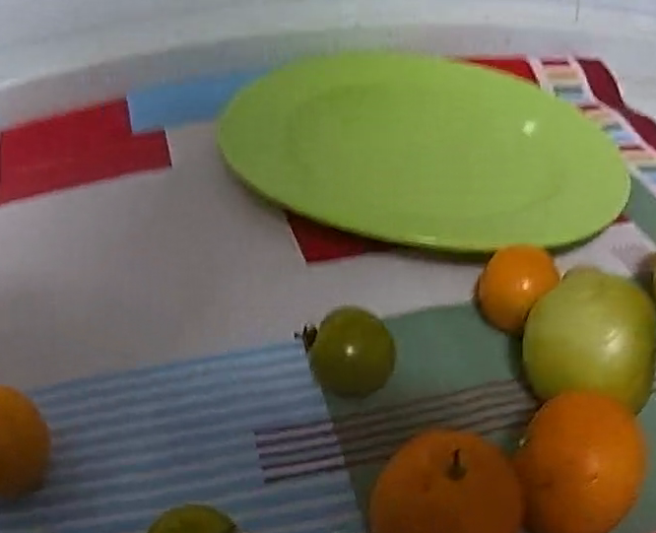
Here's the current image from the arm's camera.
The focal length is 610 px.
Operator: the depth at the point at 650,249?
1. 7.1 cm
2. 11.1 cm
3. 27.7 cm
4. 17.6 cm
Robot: 3
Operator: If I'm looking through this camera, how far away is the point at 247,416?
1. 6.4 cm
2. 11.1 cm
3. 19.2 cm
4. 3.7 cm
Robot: 3
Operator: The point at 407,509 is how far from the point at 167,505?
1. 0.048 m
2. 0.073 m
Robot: 2
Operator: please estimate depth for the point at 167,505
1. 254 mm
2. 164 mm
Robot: 2
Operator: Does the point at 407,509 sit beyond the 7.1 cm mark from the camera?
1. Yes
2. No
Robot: 1
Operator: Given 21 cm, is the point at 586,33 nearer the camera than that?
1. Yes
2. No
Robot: 2
